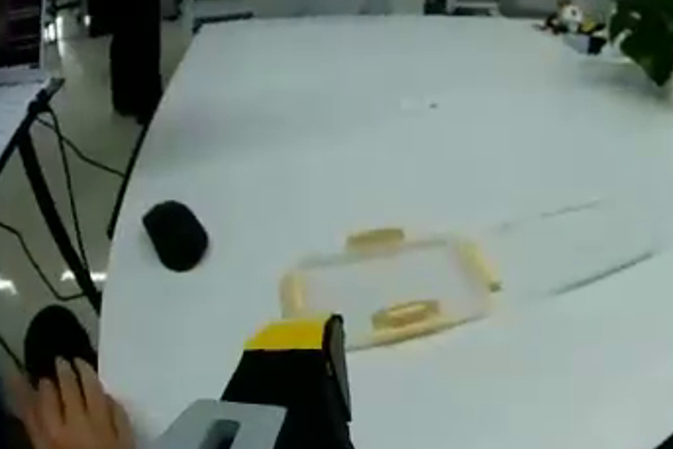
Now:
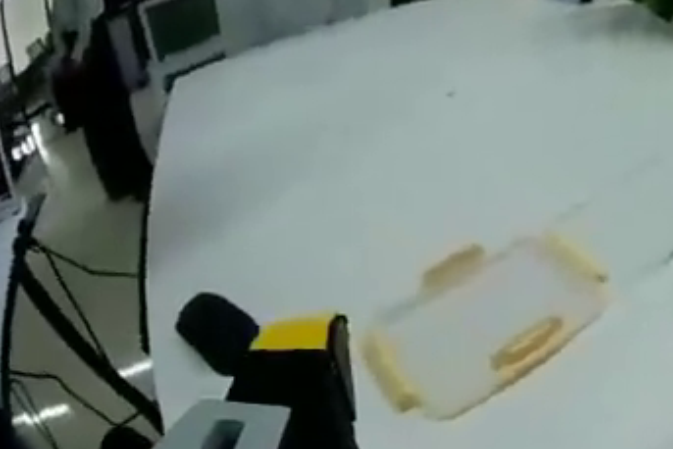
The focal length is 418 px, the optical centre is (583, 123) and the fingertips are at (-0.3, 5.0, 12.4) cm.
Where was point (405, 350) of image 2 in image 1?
[313, 292]
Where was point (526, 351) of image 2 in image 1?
[405, 321]
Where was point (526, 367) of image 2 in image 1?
[405, 335]
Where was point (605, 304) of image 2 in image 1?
[491, 309]
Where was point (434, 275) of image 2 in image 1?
[357, 242]
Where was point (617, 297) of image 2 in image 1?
[504, 306]
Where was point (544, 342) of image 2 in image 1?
[422, 319]
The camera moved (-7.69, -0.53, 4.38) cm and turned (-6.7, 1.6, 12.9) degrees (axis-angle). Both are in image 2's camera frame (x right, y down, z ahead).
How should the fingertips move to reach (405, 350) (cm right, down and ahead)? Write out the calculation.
In image 1: (313, 292)
Lens distortion: too large to triangulate
Depth by eye ≈ 26.6 cm
Right of the camera ≈ -13.7 cm
Down from the camera ≈ 17.6 cm
Offset = (right, down, depth) − fingertips = (-13.7, 17.6, 26.6) − (-0.3, 5.0, 12.4) = (-13.4, 12.6, 14.2) cm
Would the fingertips close on that exact spot? no
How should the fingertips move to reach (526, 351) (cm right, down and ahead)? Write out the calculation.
In image 1: (405, 321)
Lens distortion: too large to triangulate
Depth by eye ≈ 26.3 cm
Right of the camera ≈ -4.0 cm
Down from the camera ≈ 16.3 cm
Offset = (right, down, depth) − fingertips = (-4.0, 16.3, 26.3) − (-0.3, 5.0, 12.4) = (-3.7, 11.3, 13.9) cm
Would the fingertips close on that exact spot? no
